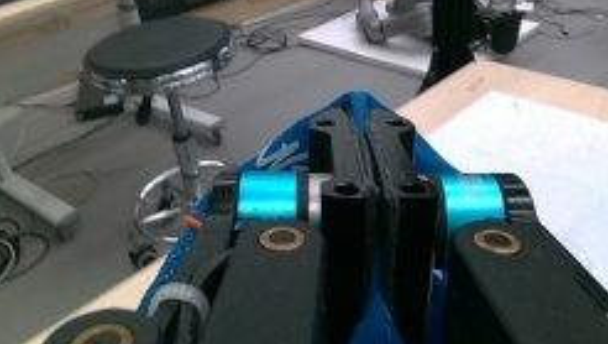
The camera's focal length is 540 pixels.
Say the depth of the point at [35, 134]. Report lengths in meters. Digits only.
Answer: 2.04
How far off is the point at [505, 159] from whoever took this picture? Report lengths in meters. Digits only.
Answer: 0.52
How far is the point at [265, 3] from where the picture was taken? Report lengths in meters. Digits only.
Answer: 2.92
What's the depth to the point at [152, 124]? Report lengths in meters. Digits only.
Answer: 2.00
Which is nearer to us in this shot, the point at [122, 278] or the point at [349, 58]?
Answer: point at [122, 278]
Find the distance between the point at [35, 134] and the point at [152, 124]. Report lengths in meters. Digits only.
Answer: 0.46
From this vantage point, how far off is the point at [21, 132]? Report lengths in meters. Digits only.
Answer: 2.06
